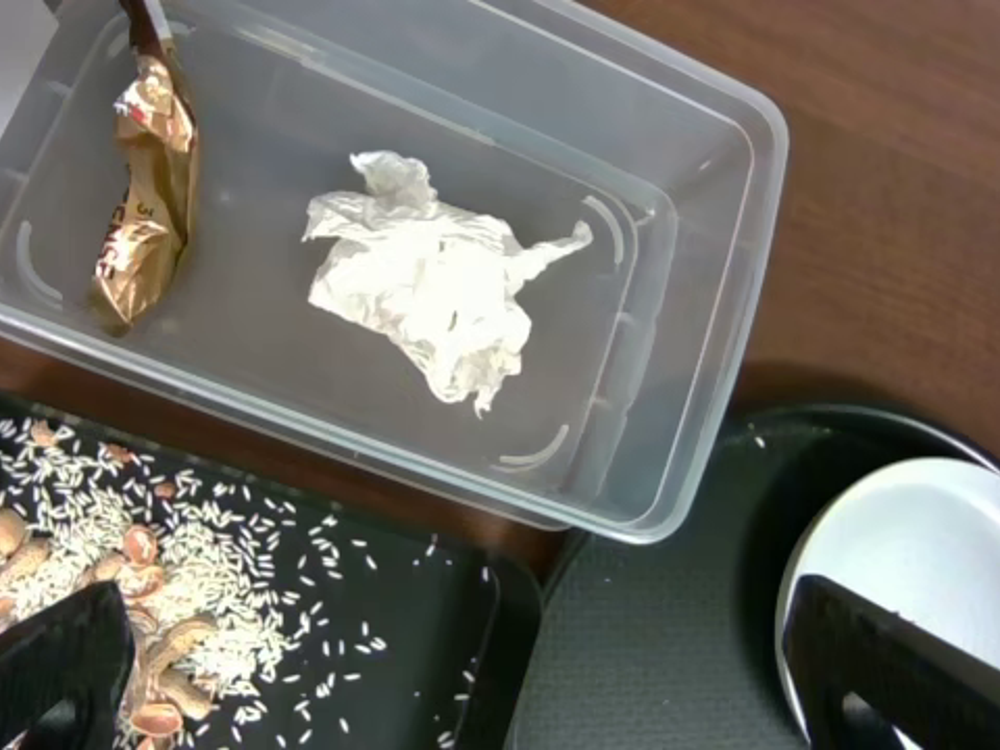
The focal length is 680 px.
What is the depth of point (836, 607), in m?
0.08
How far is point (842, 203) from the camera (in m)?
0.40
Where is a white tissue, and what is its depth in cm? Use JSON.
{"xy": [423, 273], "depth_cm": 29.7}
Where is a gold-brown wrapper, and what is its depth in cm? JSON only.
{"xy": [144, 246], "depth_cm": 28.9}
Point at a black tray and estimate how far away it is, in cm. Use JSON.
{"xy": [451, 603], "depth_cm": 32.7}
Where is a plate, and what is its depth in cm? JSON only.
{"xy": [936, 540], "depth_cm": 37.3}
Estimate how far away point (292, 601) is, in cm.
31.4
